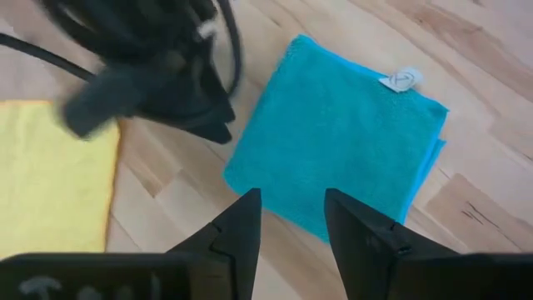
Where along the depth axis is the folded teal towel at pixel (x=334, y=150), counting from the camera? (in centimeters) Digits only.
25
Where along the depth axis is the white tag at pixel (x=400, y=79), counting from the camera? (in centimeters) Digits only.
25
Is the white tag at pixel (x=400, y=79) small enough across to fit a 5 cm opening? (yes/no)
Yes
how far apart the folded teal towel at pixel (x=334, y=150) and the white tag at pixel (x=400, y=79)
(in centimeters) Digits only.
9
